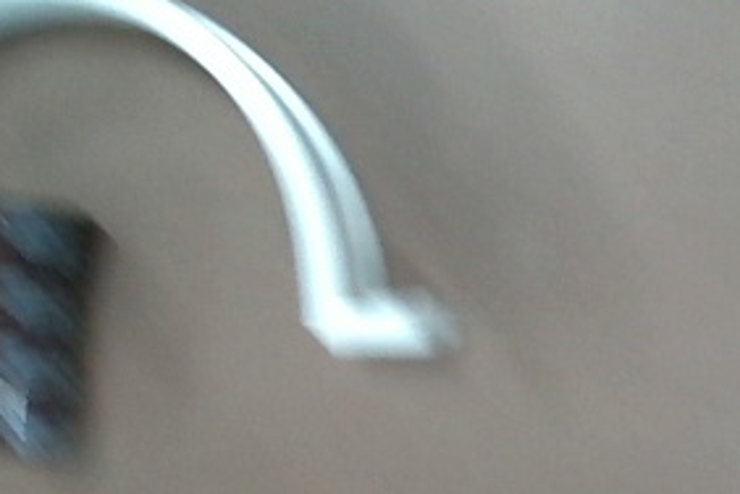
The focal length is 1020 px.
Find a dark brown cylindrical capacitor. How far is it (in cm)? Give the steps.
Position in the image: (30, 256)
Edge pixels: (4, 447), (32, 201)
Size in pixels = sqrt((32 - 4)^2 + (447 - 201)^2) = 248 px
Physical size ≈ 6.1 cm
Depth = focal length * physical size / size in pixels = 1020 * 6.1 / 248 = 25.1 cm
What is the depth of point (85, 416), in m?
0.27
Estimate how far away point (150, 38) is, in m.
0.25
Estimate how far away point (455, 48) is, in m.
0.24
